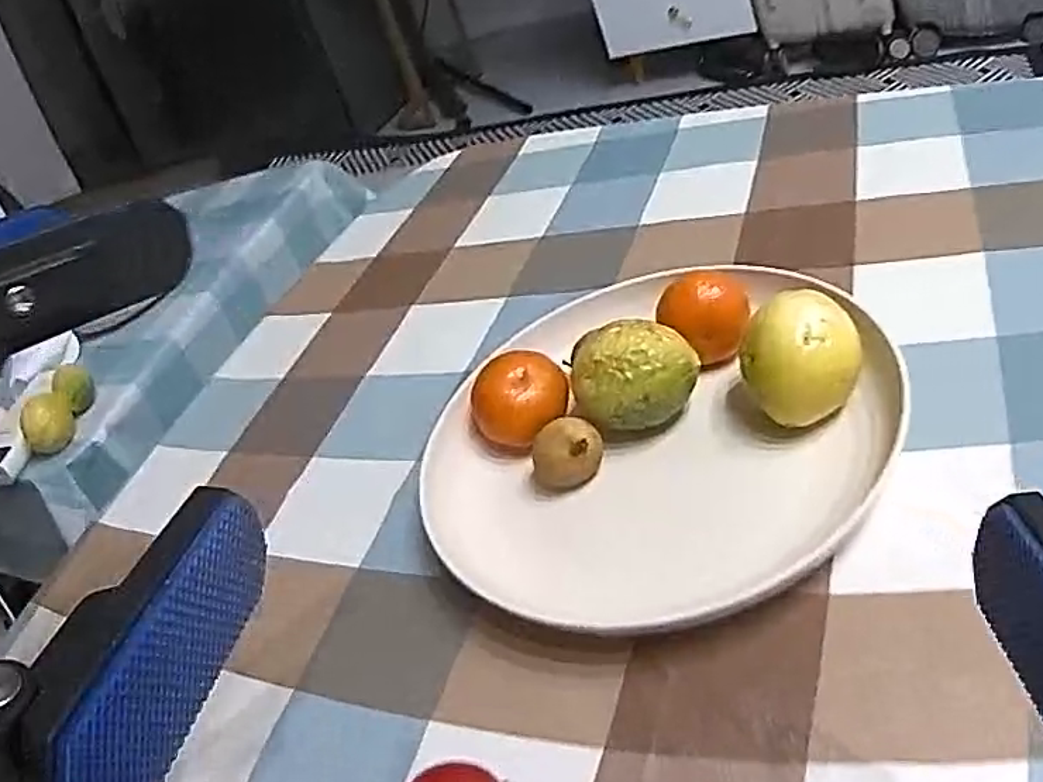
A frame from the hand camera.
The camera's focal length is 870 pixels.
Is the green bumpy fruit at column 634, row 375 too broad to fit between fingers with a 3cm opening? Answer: Yes
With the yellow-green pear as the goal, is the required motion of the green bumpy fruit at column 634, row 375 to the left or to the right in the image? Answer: Right
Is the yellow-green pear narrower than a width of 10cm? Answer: Yes
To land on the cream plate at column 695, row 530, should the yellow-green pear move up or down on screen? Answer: Down
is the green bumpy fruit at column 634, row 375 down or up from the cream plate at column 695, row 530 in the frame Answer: Up
